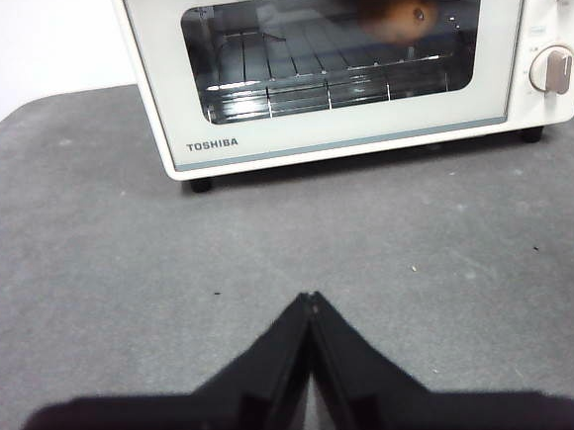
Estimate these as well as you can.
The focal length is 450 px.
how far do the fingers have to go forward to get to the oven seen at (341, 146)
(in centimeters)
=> 27.3 cm.
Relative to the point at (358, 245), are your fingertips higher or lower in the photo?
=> Lower.
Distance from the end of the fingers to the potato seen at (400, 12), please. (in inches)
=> 11.5 in.
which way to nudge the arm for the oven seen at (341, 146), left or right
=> Right.
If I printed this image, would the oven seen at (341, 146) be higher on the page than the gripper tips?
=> Yes.
